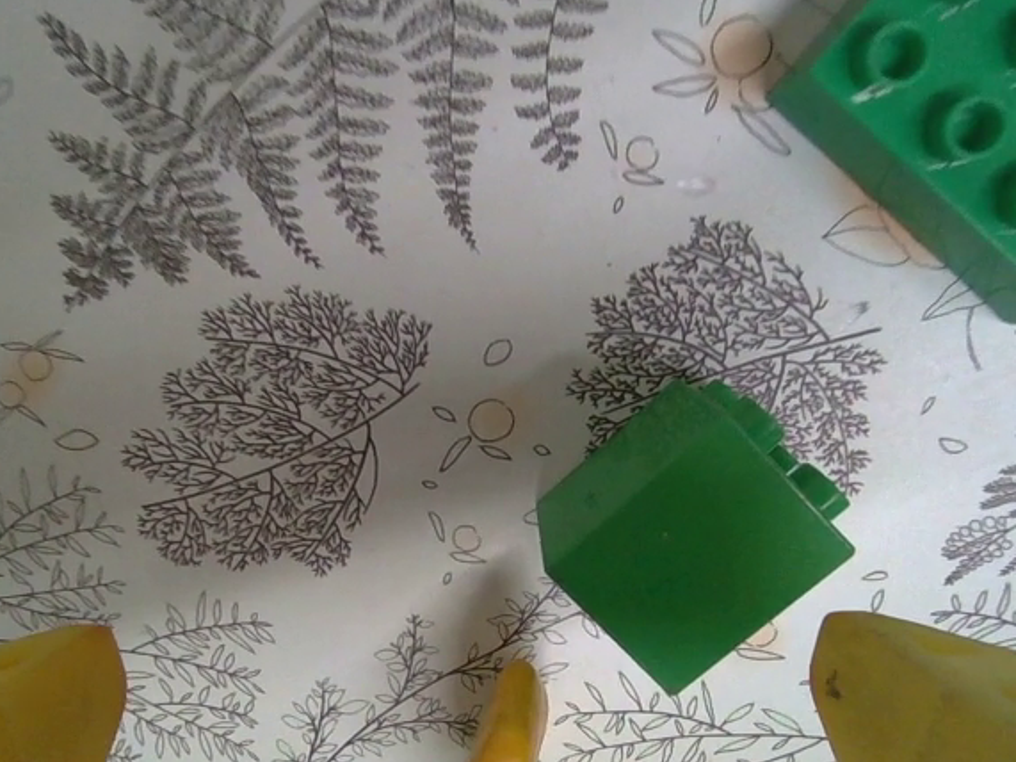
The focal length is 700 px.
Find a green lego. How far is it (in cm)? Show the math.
Pixel: (694, 533)
Endpoints: (592, 619), (783, 448)
Size in the image = sqrt((783 - 592)**2 + (619 - 448)**2) = 256 px
Real size ~ 4.5 cm
Depth = focal length * real size / size in the image = 700 * 4.5 / 256 = 12.3 cm
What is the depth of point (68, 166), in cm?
13.6
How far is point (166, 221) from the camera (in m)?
0.14
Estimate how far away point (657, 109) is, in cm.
12.6
